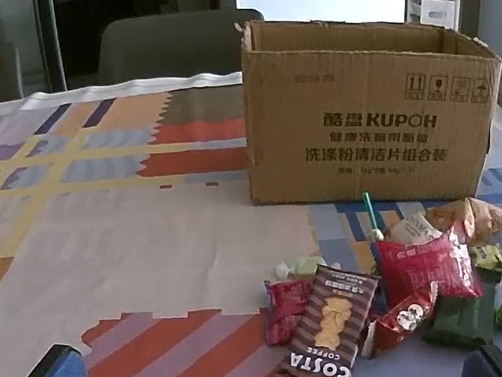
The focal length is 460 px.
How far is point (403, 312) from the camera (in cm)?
27.9
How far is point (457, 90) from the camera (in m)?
0.364
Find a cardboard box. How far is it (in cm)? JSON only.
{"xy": [351, 107], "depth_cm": 37.8}
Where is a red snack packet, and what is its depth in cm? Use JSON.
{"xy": [409, 269], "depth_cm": 29.8}
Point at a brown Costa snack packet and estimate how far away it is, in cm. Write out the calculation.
Position in the image: (318, 365)
Edge pixels: (296, 324), (361, 341)
Size in pixels = sqrt((361 - 296)^2 + (341 - 324)^2) = 67 px
Real size: about 4.2 cm
Distance = focal length * real size / size in pixels = 460 * 4.2 / 67 = 28.8 cm
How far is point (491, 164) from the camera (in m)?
0.502
